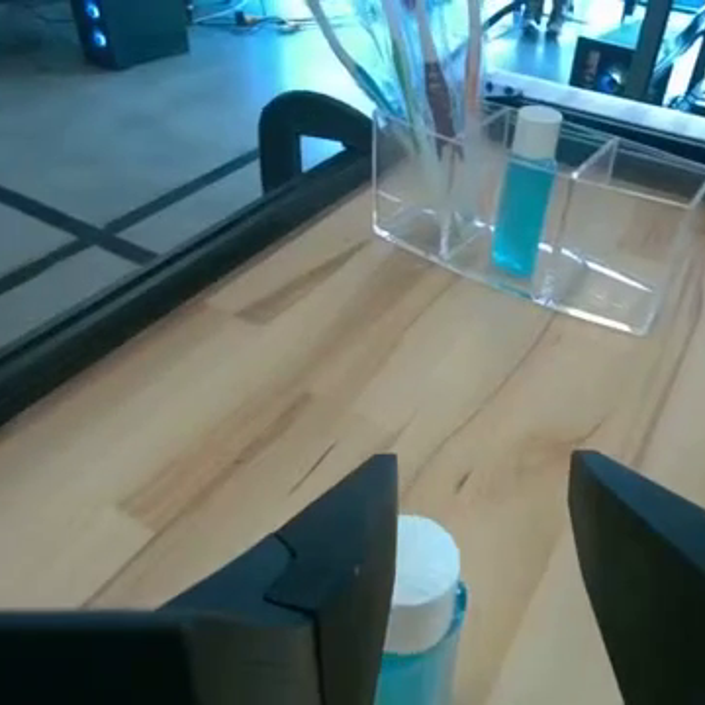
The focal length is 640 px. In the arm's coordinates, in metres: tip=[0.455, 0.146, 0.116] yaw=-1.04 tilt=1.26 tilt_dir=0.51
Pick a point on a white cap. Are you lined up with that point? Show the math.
White cap: pixel (427, 568)
Spot straight below the gripper: (471, 582)
Error right in the image ≈ -0.009 m
Error up in the image ≈ 0.003 m
Image right, in the arm's axes = (cos(yaw), sin(yaw)) = (cos(-1.04), sin(-1.04)) = (0.506, -0.862)
Image up, in the arm's axes = (-sin(yaw), cos(yaw)) = (0.862, 0.506)
Move = error right × image right + error up × image up = -0.009 × (0.506, -0.862) + 0.003 × (0.862, 0.506) = (-0.002, 0.009) m
Target = tip + move = (0.455, 0.146) + (-0.002, 0.009) = (0.453, 0.155) m
Length of the move = √((-0.002)² + 0.009²) = 0.009 m
Lined up (within 0.02 m)? 0.009 < 0.02, so yes
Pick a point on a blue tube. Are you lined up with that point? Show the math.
Blue tube: pixel (521, 196)
Spot straight below the gripper: (471, 582)
Error right in the image ≈ 0.041 m
Error up in the image ≈ 0.250 m
Image right, in the arm's axes = (cos(yaw), sin(yaw)) = (cos(-1.04), sin(-1.04)) = (0.506, -0.862)
Image up, in the arm's axes = (-sin(yaw), cos(yaw)) = (0.862, 0.506)
Move = error right × image right + error up × image up = 0.041 × (0.506, -0.862) + 0.250 × (0.862, 0.506) = (0.236, 0.091) m
Target = tip + move = (0.455, 0.146) + (0.236, 0.091) = (0.691, 0.237) m
Length of the move = √(0.236² + 0.091²) = 0.253 m
Lined up (within 0.02 m)? 0.253 ≥ 0.02, so no
